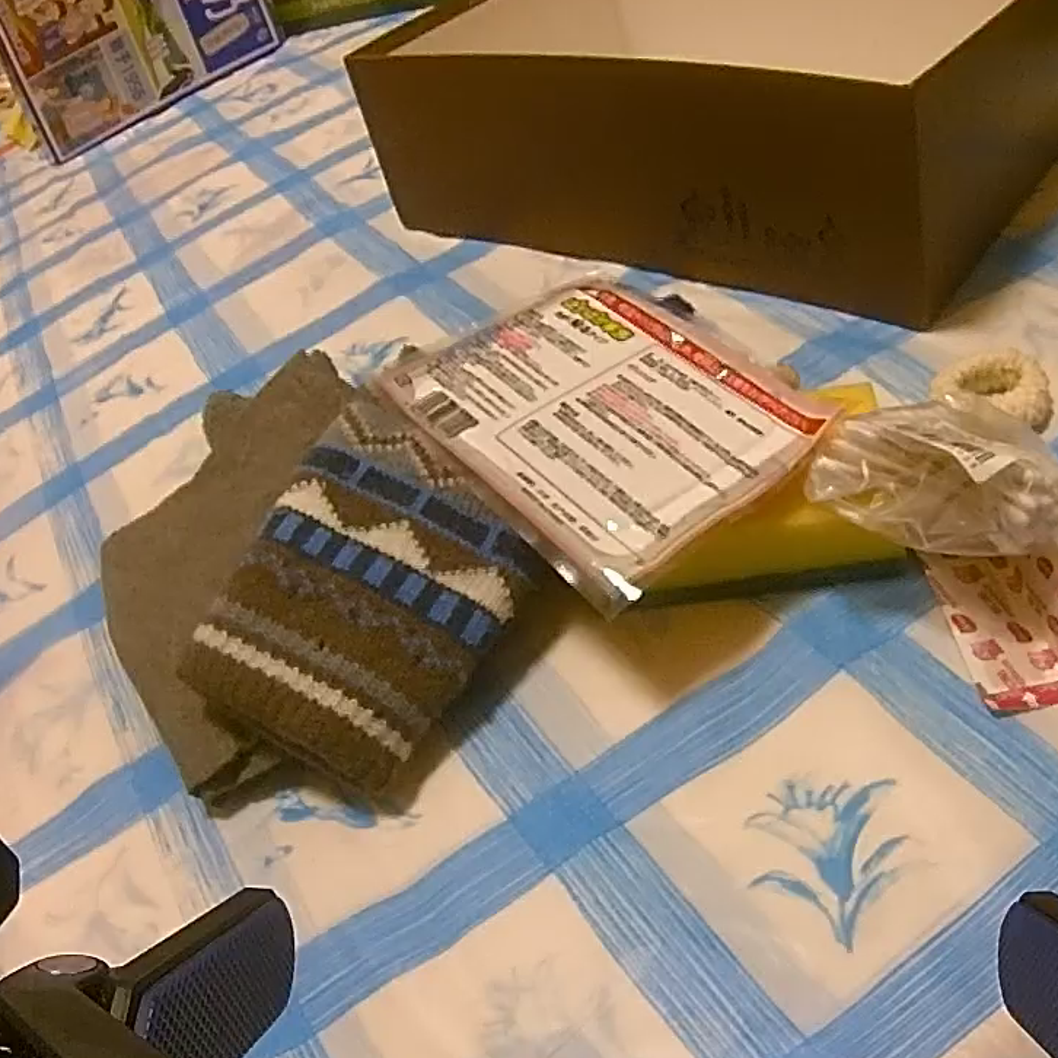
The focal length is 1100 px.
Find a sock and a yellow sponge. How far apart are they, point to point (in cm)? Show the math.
Sock: pixel (385, 574), depth ≈ 34.9 cm
Yellow sponge: pixel (781, 542), depth ≈ 35.7 cm
Gap across the image ≈ 13.0 cm
Depth gap = 35.7 - 34.9 = 0.8 cm
Distance = √(gap across the image² + depth gap²) = √(13.0² + 0.8²) = 13.0 cm
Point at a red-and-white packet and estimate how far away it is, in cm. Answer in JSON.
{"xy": [1032, 640], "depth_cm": 34.0}
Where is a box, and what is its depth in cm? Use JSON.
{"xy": [813, 114], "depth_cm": 40.0}
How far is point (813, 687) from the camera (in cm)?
34.6
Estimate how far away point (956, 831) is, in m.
0.300
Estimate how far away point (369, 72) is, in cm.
52.4
